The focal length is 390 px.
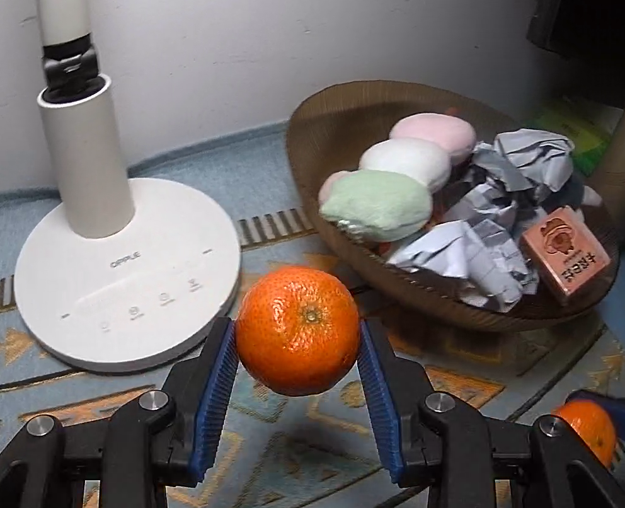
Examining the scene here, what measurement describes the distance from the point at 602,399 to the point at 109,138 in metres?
0.284

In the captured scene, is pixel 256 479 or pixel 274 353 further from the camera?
pixel 256 479

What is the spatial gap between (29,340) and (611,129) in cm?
71.8

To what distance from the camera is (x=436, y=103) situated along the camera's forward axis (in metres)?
0.353

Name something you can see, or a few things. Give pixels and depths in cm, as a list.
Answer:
- brown woven basket [299, 134]: 26.8 cm
- small pink box [566, 261]: 21.6 cm
- orange tangerine [297, 329]: 10.5 cm

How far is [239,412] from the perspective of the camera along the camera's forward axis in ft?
0.629

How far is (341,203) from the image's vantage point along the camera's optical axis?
0.602 ft

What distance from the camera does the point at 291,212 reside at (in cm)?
30.2

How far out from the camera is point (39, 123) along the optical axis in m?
0.227

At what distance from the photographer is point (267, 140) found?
13.27 inches

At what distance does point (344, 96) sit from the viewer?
1.046 feet

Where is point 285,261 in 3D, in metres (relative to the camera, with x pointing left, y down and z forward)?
(0.019, 0.005, 0.268)

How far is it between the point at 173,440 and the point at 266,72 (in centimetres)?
29.1

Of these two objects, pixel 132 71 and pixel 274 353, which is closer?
pixel 274 353

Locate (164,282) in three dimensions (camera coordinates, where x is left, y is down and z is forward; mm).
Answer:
(88, 18, 220)

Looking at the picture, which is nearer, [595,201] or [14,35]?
[14,35]

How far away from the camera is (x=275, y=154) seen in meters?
0.340

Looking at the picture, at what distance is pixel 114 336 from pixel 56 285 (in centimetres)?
5.7
